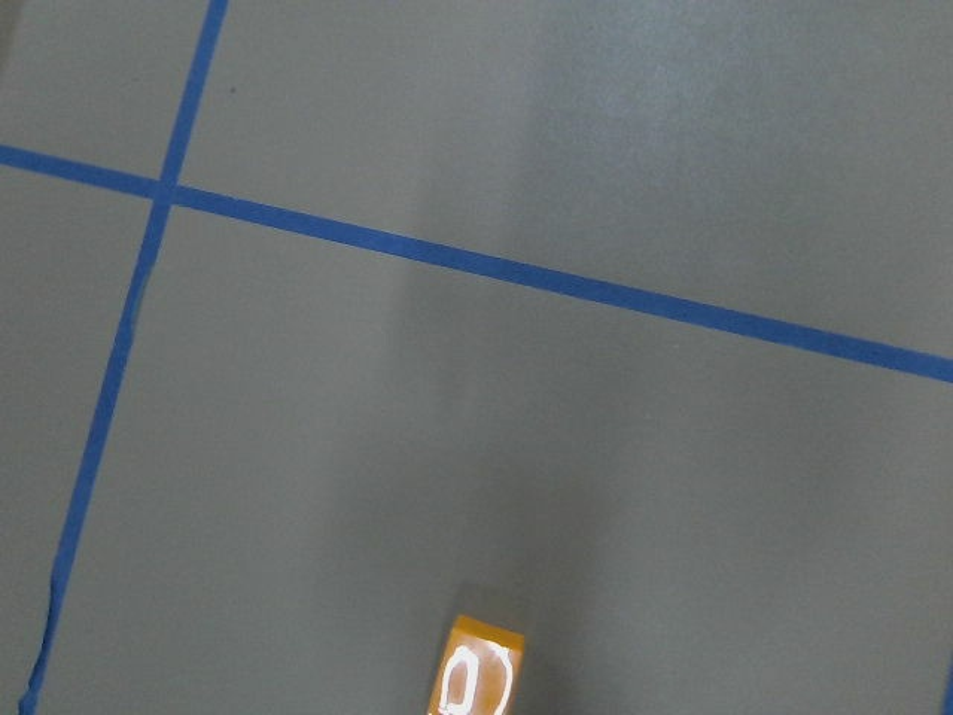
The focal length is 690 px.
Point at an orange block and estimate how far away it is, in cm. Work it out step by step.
Pixel: (478, 674)
Endpoints: (441, 663), (516, 683)
Apparent size = √((516 - 441)² + (683 - 663)²) = 78 px
Actual size ≈ 3.2 cm
Distance = focal length × actual size / apparent size = 690 × 3.2 / 78 = 28.3 cm
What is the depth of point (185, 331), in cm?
31.1
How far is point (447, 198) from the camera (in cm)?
30.5
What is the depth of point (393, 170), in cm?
30.8
